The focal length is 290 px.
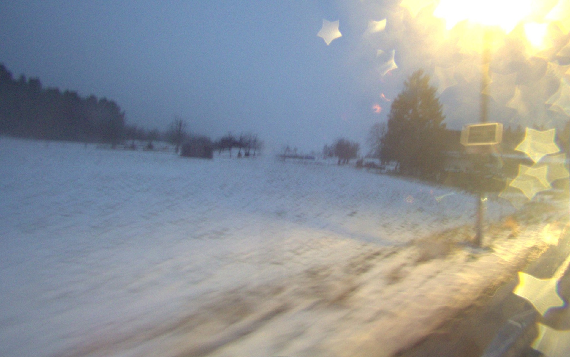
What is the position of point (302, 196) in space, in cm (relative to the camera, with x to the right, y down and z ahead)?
(117, 109, 1579)

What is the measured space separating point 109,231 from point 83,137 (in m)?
72.1

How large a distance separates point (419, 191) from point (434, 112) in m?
30.3

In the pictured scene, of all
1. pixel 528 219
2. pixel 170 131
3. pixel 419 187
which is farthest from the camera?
pixel 170 131

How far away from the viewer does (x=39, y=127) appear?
55.7 meters

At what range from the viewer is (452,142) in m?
52.3

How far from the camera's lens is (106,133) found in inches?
2917

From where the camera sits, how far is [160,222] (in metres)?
8.40

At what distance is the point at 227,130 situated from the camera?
7485 centimetres

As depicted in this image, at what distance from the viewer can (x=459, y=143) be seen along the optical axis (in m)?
52.1

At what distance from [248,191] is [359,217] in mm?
6884

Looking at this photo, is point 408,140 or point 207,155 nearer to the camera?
point 408,140

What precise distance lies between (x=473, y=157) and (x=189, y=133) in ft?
202

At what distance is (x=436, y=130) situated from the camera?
50.4 metres

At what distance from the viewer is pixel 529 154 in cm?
5079

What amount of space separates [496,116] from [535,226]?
17.3ft

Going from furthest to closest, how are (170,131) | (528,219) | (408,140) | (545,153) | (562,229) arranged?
(170,131), (545,153), (408,140), (528,219), (562,229)

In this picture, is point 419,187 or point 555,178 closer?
point 419,187

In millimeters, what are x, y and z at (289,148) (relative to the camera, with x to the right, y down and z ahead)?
(2025, -6707, 75700)

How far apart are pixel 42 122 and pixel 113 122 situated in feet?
64.7

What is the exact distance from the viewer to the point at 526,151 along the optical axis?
51362 millimetres

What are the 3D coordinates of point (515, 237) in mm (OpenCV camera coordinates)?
(6070, 1546, 7629)

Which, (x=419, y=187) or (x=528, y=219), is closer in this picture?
(x=528, y=219)
